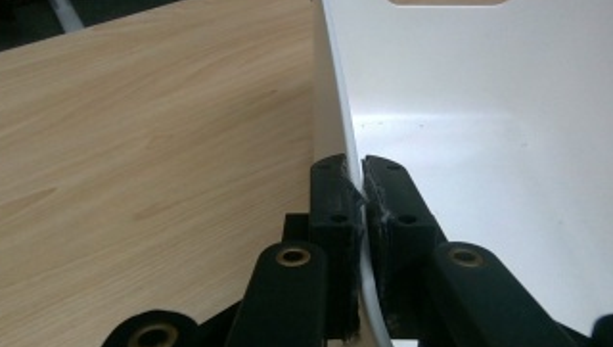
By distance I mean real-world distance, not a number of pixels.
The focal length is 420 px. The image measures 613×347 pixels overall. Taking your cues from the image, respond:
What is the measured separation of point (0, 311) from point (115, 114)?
0.16 m

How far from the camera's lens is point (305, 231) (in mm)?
89

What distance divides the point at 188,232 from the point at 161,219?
0.069ft

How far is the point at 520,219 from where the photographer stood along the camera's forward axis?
0.25m

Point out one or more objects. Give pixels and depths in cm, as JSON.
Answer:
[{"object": "thin white wall", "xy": [531, 140], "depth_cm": 28.6}]

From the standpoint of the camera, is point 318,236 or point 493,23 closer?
point 318,236

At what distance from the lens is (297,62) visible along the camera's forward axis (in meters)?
0.38

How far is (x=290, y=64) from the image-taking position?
37.2 cm

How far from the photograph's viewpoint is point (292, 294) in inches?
2.54

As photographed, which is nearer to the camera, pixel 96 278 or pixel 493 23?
pixel 96 278

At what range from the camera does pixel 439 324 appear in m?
0.07

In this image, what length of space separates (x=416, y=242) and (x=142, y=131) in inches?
11.04

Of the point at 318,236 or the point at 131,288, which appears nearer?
the point at 318,236

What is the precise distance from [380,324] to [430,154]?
0.738ft

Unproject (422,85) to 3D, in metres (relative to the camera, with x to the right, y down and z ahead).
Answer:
(0.081, -0.062, 0.290)

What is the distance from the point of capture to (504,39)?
10.64 inches

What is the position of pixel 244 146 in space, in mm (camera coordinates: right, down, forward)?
(-45, -19, 304)

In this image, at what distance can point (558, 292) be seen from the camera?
0.22 metres
